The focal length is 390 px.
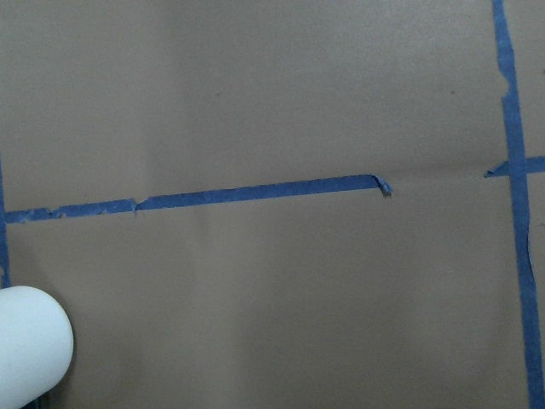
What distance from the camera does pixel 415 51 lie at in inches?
10.38

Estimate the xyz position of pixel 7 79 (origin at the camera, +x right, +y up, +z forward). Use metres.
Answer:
(-0.225, 0.104, 0.331)

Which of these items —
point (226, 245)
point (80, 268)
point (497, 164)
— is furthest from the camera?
point (80, 268)

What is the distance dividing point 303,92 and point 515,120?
139 mm

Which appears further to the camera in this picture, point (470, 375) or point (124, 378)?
point (124, 378)

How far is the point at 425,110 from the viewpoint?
10.33 inches

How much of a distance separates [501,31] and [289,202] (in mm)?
177

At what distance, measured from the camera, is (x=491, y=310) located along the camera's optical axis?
0.836ft

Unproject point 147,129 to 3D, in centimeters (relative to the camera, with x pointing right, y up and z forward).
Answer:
(-9.7, 5.7, 30.5)

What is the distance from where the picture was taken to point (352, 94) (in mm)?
272

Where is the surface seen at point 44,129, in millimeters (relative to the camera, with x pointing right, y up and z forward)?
(-188, 61, 324)

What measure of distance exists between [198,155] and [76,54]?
13.5cm

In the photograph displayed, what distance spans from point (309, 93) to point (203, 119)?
8.1cm

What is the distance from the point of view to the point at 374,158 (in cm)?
27.0

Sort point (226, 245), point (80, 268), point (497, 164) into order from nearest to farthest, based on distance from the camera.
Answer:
point (497, 164) < point (226, 245) < point (80, 268)

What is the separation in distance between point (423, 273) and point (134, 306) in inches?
8.52

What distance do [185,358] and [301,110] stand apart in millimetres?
204

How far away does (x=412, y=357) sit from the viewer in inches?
10.43

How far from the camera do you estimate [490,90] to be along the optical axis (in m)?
0.254

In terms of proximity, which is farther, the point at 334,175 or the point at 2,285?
the point at 2,285

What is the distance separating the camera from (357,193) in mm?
272

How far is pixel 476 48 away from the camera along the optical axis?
25.6cm
